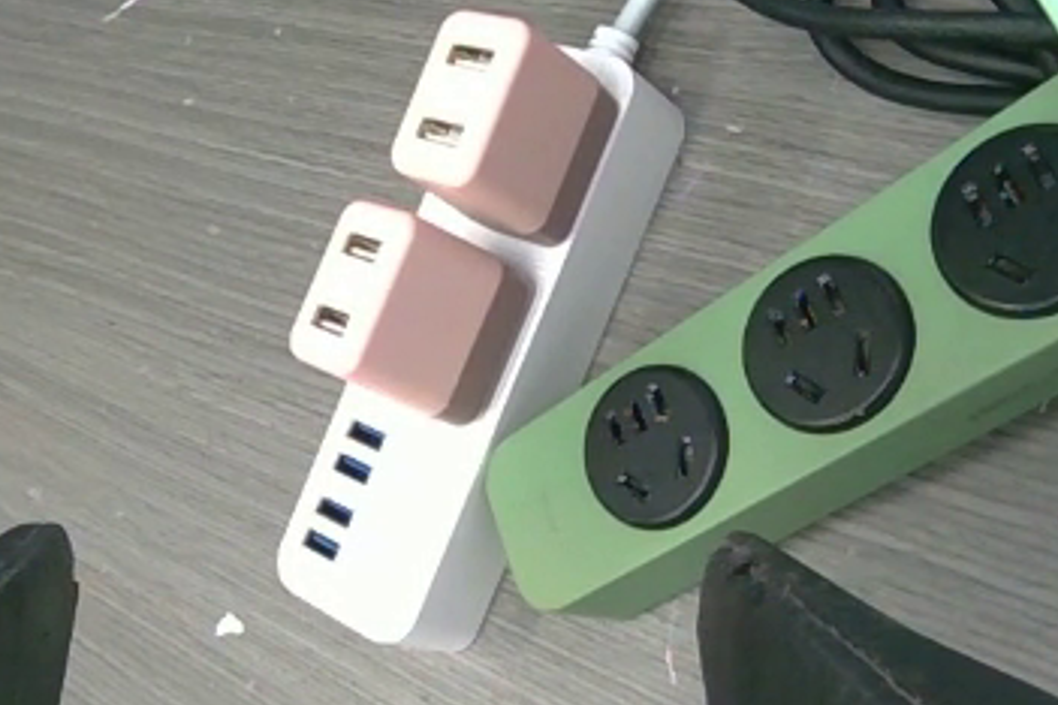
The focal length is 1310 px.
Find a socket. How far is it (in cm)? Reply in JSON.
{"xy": [830, 335], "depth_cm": 26.1}
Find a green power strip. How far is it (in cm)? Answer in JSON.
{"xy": [661, 462], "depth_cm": 28.4}
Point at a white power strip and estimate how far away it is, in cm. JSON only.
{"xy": [396, 573], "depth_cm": 32.6}
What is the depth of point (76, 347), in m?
0.462
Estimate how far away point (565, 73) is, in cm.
29.5
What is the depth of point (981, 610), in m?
0.276
